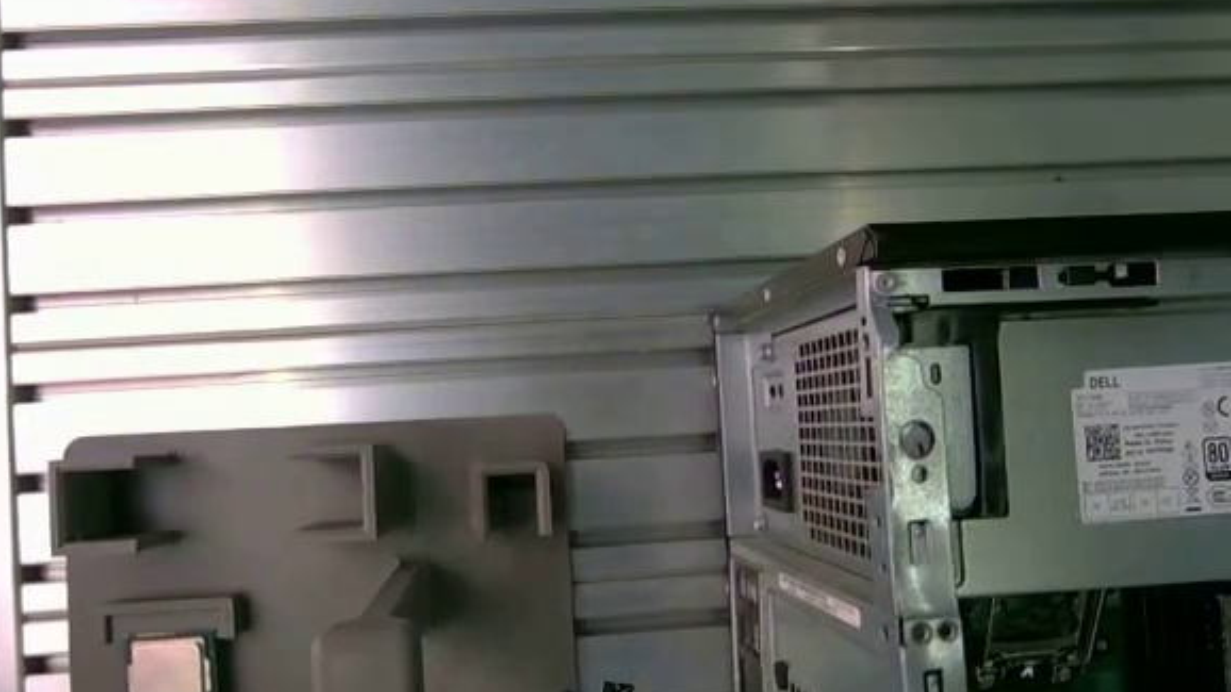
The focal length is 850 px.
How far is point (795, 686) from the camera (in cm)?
29.8
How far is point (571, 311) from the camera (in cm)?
38.6
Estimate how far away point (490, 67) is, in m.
0.389
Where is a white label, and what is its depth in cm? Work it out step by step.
Position in the image: (1153, 426)
Endpoints: (1150, 369), (1159, 518)
Size in the image = sqrt((1159 - 1150)**2 + (518 - 369)**2) = 149 px
True size ~ 4.2 cm
Distance from the camera = focal length * true size / size in the image = 850 * 4.2 / 149 = 24.0 cm
